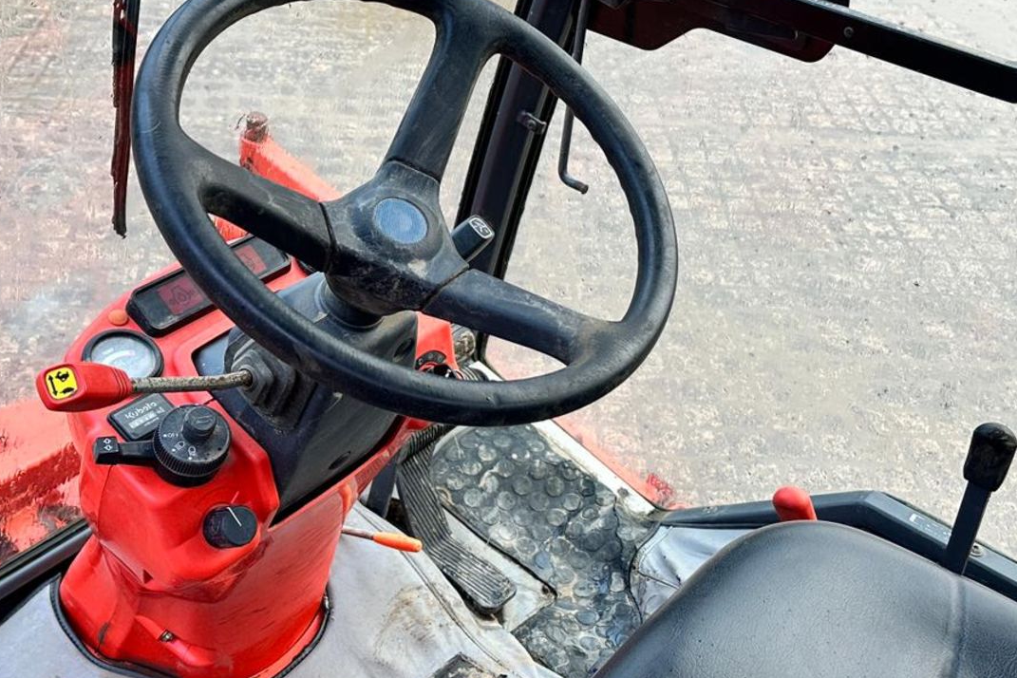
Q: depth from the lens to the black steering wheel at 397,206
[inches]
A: 38.6 in
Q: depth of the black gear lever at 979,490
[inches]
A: 47.5 in
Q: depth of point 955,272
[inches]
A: 71.2 in
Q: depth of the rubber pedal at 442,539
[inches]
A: 59.5 in
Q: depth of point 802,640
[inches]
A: 40.4 in
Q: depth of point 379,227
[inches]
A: 37.9 in
